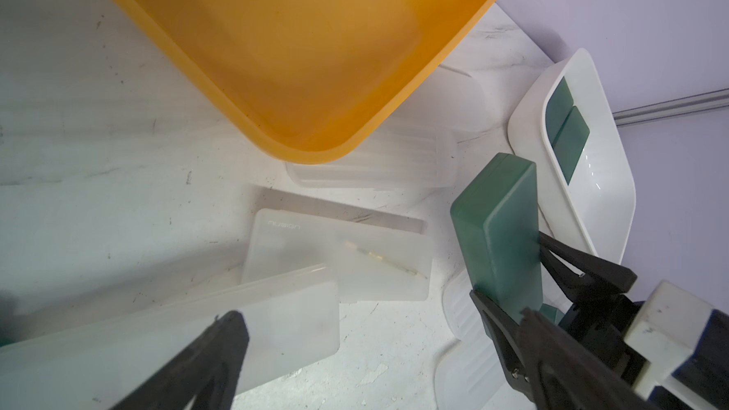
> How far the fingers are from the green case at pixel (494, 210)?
4.8in
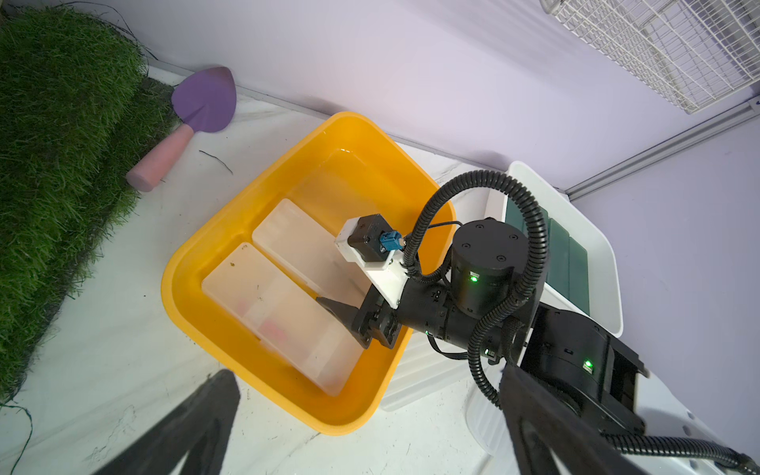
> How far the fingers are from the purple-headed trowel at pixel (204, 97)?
17.0in
